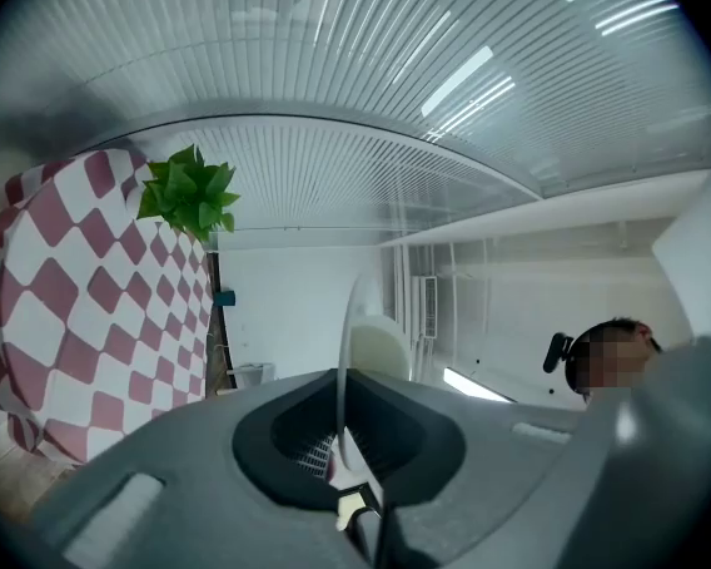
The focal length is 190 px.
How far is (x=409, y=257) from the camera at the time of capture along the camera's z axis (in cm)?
297.6

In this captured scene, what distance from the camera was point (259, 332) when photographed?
247.3 cm

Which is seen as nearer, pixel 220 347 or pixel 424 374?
pixel 220 347

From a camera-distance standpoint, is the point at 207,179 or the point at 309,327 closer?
the point at 207,179

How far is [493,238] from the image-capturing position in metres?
2.055

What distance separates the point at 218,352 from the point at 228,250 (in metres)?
1.390

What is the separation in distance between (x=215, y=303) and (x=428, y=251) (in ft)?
10.381

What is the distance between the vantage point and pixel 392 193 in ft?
2.822

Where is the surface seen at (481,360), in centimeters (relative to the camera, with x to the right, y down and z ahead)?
(170.0, 102.6, 220.2)

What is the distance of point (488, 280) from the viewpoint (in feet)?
6.913

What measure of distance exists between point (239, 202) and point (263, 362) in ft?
8.177

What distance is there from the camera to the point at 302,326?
268.5 centimetres

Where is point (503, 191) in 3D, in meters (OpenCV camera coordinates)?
(0.768, -0.474, 0.771)

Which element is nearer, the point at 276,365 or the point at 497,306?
the point at 497,306

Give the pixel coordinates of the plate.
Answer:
(347, 335)

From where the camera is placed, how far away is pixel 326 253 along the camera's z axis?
266.9 cm

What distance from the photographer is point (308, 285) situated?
2.644 m

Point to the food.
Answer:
[379, 344]

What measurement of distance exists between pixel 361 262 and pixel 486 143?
2496mm
